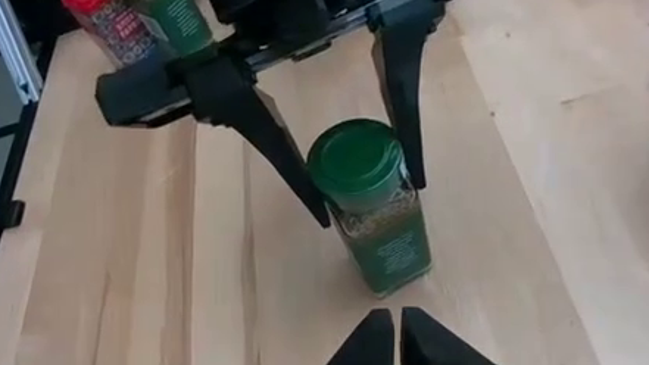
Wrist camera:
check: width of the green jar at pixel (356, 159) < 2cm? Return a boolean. false
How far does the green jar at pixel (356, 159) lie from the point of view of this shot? approx. 214mm
